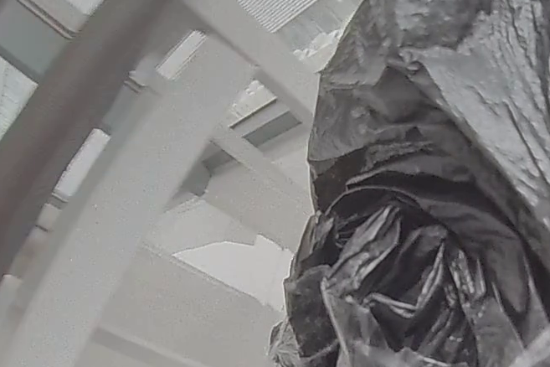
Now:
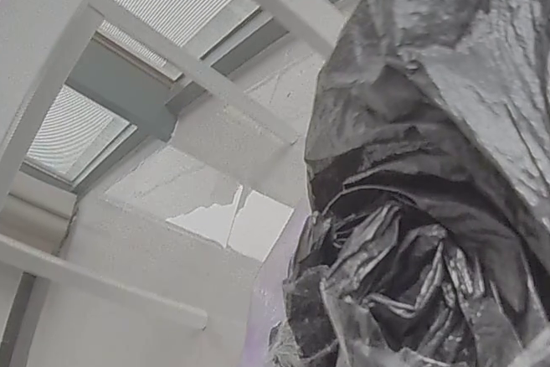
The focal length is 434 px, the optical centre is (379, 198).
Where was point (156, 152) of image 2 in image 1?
[189, 207]
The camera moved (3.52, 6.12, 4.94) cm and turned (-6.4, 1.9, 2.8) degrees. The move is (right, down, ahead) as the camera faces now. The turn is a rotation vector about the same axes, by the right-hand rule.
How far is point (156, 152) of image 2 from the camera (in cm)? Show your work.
Same point in image 1: (189, 207)
Lens distortion: too large to triangulate
Estimated depth: about 123.7 cm
